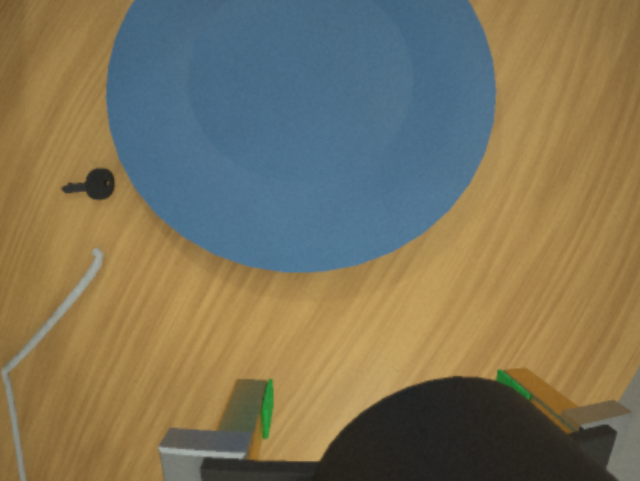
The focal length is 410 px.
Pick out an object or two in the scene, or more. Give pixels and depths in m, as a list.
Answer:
- plate (301, 92): 0.227 m
- key (93, 184): 0.226 m

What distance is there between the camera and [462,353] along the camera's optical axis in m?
0.244

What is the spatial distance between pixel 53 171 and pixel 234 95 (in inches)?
5.14

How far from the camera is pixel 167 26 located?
0.215 meters

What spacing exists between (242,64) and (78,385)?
0.238m

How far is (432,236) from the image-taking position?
0.782ft

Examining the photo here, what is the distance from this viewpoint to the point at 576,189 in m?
0.240

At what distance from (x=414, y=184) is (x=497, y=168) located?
0.200 feet

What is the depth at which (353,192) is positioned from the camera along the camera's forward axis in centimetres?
22.7

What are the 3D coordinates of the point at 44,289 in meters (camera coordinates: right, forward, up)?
(-0.185, 0.232, -0.032)

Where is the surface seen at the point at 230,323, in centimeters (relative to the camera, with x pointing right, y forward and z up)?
(-5.3, 23.7, -4.9)

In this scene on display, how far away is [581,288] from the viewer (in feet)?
0.802

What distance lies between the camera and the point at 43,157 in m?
0.227

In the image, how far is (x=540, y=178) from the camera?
0.239 metres
